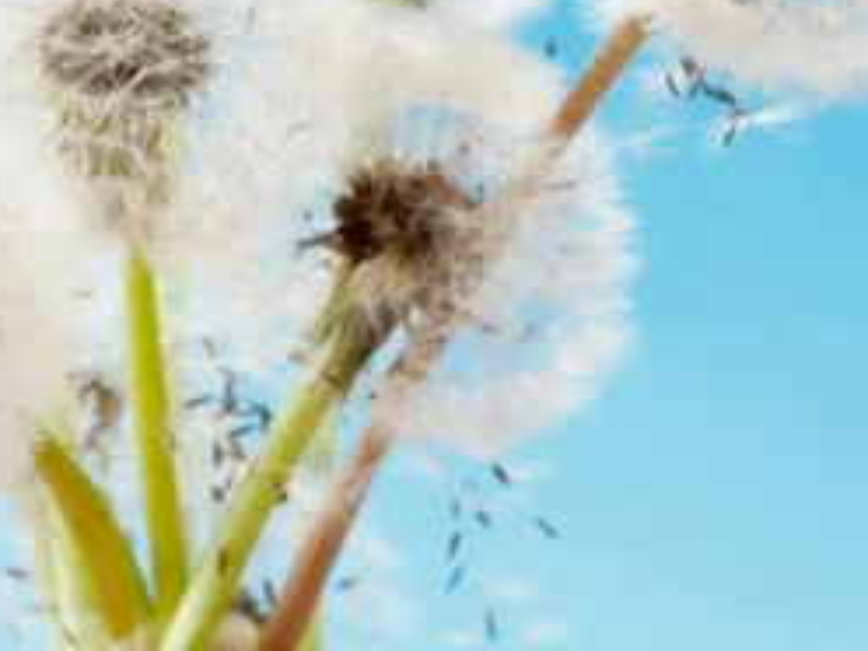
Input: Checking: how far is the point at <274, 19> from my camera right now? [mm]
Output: 343mm
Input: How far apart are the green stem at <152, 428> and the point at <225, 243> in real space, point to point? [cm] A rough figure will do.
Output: 2cm
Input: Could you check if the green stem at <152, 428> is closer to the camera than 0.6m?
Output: yes
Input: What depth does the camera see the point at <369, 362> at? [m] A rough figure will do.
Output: 0.34m
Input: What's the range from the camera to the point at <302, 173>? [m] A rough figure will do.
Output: 0.34m
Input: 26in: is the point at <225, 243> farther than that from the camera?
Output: no
